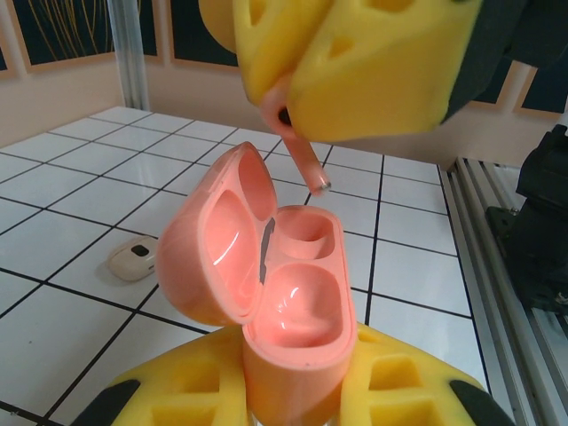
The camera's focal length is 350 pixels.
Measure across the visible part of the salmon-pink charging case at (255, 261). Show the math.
True size: about 4.5 cm
Edge pixels: (198, 185), (342, 378)
Apparent size = sqrt((342 - 198)^2 + (378 - 185)^2) = 241 px
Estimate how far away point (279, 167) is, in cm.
59.0
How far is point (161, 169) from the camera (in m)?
0.548
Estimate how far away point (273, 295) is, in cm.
7.2
